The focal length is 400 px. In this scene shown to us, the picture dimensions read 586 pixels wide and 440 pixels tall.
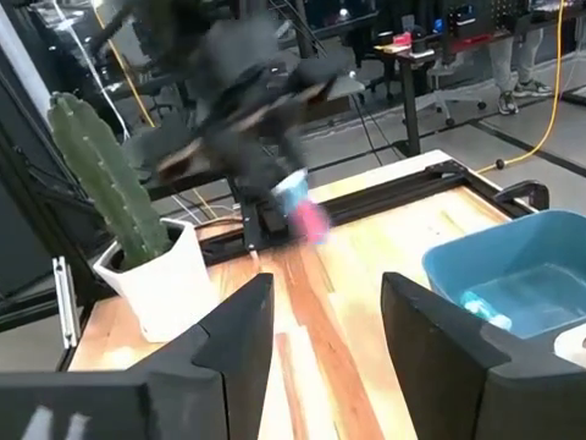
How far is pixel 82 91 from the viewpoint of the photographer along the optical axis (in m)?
3.311

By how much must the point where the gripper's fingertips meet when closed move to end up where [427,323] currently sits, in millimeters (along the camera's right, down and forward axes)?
(14, 1, -34)

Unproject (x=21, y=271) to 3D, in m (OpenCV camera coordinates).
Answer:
(-1.828, 0.350, 2.650)

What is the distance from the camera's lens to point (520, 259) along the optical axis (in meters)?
0.507

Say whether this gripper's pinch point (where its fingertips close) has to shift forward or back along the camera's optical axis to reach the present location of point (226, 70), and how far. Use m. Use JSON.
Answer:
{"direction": "forward", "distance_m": 0.206}

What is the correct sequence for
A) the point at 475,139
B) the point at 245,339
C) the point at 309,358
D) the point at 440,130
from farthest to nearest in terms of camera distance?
the point at 440,130 > the point at 475,139 > the point at 309,358 > the point at 245,339

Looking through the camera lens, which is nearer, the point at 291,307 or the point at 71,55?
the point at 291,307

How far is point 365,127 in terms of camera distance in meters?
3.566

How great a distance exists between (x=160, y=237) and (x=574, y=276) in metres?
0.541

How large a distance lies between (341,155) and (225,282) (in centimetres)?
266.6

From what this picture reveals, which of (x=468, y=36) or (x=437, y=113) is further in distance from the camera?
(x=437, y=113)

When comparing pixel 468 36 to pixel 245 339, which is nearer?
pixel 245 339

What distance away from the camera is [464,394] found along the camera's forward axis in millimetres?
64

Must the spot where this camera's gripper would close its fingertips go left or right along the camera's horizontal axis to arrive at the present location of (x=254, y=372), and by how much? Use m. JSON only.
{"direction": "left", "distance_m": 0.019}

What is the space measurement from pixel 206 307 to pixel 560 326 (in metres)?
0.447

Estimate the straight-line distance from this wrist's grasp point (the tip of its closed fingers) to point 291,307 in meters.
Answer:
0.485

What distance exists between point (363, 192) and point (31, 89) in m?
3.051

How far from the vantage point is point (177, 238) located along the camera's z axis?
0.589 m

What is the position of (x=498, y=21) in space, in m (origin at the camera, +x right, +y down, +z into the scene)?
(1.133, -1.092, 2.149)

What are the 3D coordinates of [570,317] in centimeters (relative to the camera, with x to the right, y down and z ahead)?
(31.4, 11.0, 44.1)

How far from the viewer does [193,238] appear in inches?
22.41

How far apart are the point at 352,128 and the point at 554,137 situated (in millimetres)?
1635

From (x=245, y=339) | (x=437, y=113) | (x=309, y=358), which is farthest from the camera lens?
(x=437, y=113)

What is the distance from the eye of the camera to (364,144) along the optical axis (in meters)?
3.300

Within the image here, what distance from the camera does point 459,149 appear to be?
286.4cm

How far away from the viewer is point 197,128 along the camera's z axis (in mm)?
308

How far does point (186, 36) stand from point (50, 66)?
3.502m
